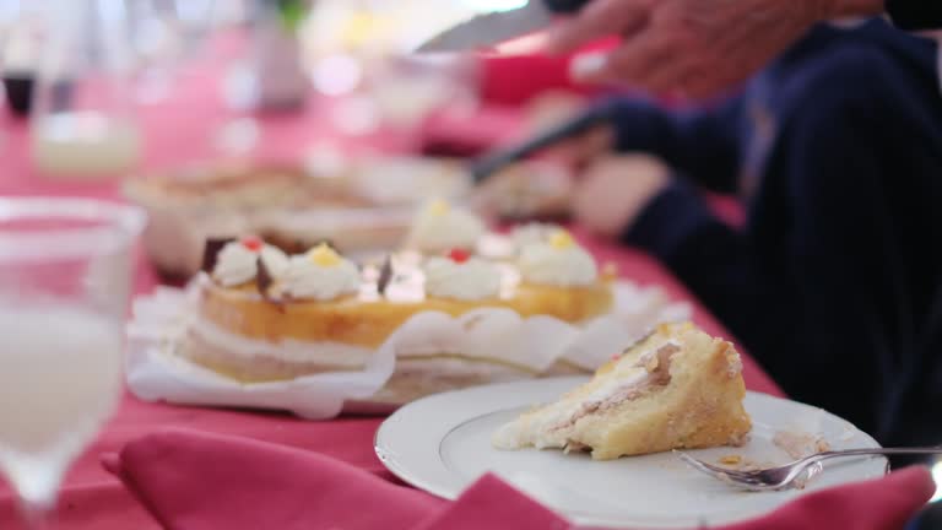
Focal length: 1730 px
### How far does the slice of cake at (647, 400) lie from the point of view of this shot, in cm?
76.4

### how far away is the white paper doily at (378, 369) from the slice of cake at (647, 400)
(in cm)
14.2

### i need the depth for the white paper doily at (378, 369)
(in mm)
835

